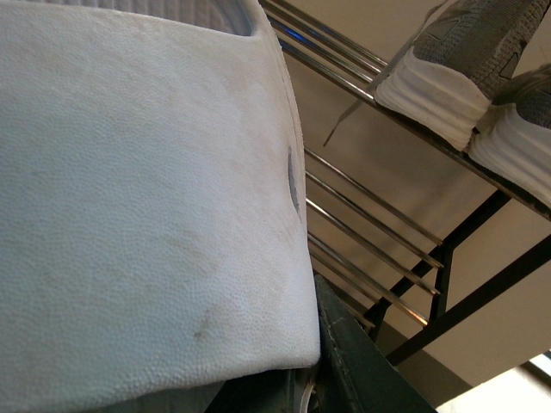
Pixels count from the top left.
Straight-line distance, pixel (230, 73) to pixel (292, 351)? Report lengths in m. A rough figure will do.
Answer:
0.06 m or so.
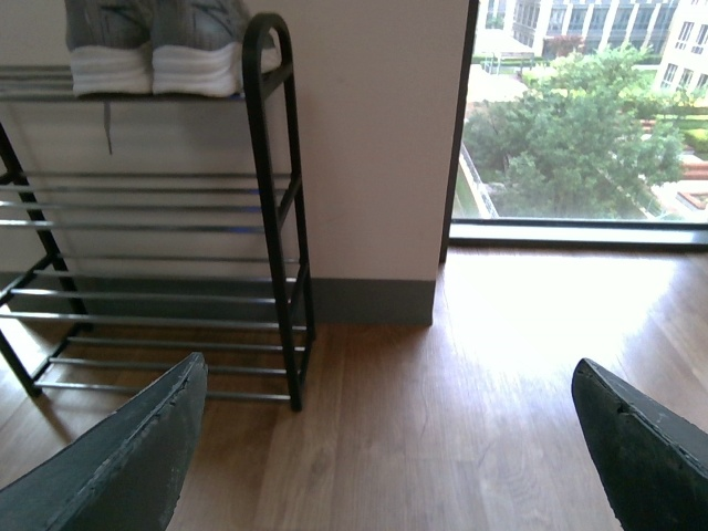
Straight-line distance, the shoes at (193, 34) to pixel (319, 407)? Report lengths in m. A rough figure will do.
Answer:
0.58 m or so.
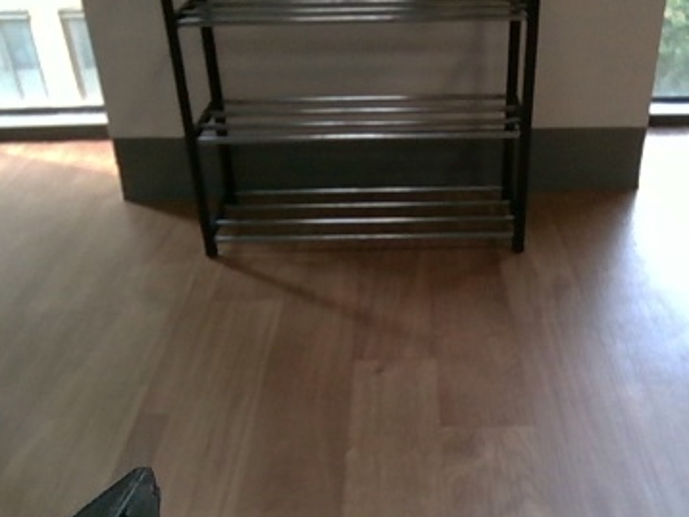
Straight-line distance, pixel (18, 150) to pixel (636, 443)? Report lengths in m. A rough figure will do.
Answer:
1.50 m or so.
